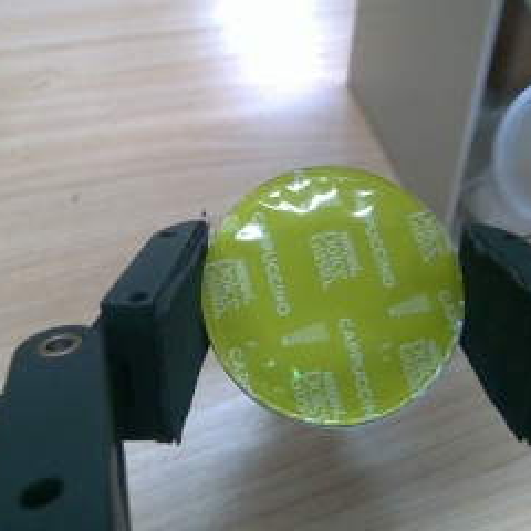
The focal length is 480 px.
How wide is the shiny lime-green foil lid, for grasping purposes (cm)? Leave out the unit.
4.8
